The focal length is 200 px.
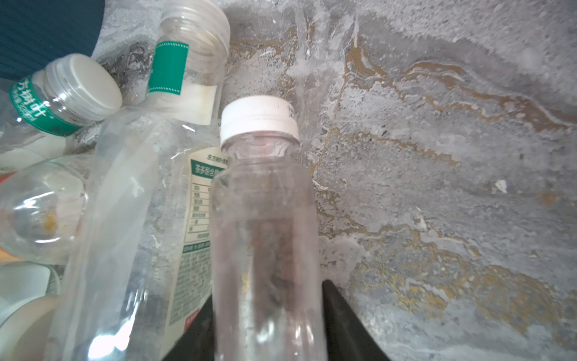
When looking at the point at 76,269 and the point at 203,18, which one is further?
the point at 203,18

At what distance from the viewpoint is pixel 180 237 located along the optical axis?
95 mm

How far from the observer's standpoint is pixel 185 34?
11.1 cm

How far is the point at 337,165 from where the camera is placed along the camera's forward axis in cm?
13.1

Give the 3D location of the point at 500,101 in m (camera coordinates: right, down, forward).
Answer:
(0.130, -0.040, 0.116)

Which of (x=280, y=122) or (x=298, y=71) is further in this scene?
(x=298, y=71)

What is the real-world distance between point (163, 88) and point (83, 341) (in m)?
0.114

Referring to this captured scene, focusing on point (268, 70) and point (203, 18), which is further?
point (268, 70)

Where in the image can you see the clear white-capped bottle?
(265, 219)

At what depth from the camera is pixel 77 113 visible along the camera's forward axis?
0.143 metres

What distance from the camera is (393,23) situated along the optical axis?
13.4 centimetres

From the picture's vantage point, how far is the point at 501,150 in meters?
0.113

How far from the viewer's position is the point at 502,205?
0.361ft

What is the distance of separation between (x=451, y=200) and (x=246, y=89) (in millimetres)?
147

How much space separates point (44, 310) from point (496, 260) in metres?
0.272

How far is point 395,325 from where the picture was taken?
0.374ft

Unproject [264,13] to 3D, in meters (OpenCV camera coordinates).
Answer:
(-0.008, -0.118, 0.156)

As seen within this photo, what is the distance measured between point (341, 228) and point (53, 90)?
0.205 meters
